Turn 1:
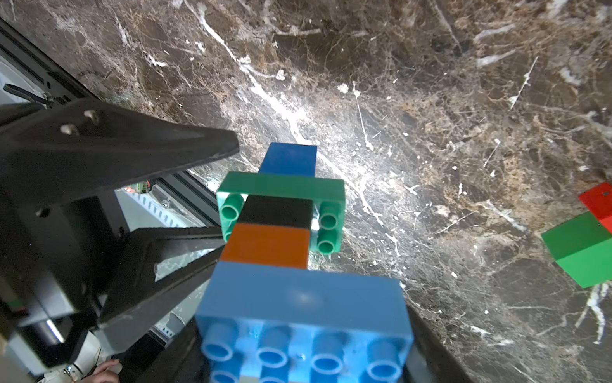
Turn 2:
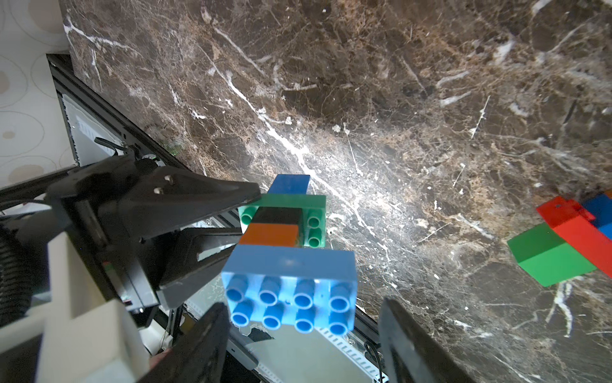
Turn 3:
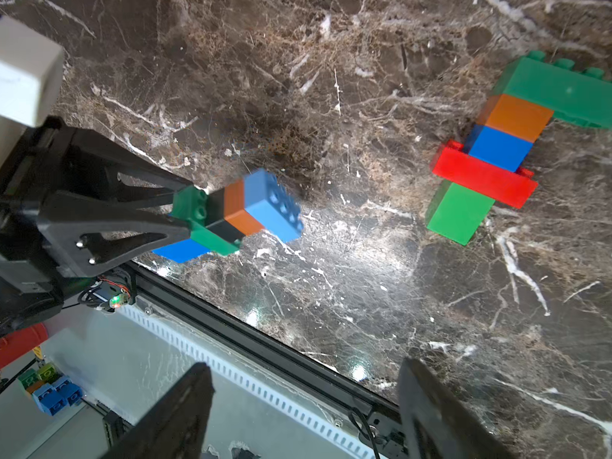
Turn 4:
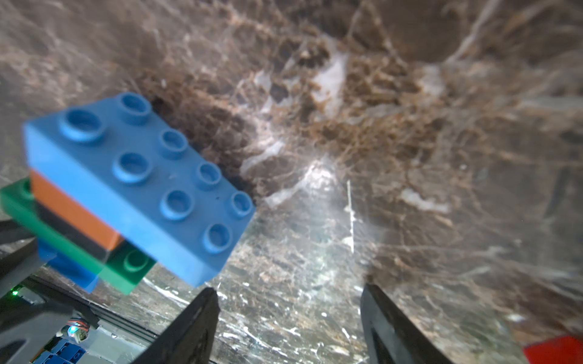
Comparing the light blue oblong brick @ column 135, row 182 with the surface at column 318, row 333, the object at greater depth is the surface at column 318, row 333.
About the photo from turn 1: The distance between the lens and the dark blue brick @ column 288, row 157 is 6.0 inches.
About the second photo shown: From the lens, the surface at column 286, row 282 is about 3.5 inches away.
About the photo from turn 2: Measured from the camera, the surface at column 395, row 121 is 8.8 inches away.
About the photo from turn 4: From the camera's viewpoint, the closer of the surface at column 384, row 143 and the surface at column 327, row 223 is the surface at column 384, row 143.
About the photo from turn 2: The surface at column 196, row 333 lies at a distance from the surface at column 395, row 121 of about 9.0 inches.
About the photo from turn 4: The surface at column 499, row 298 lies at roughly 3.2 inches from the camera.
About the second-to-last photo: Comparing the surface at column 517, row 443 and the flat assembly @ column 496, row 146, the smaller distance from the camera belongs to the flat assembly @ column 496, row 146.
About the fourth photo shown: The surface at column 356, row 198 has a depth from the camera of 3.0 inches.
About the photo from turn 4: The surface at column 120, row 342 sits 14.5 inches from the camera.
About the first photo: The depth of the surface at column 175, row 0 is 9.8 inches.
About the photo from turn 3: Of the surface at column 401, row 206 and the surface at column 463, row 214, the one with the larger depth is the surface at column 401, row 206.
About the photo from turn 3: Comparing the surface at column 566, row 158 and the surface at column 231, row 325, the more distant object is the surface at column 231, row 325.
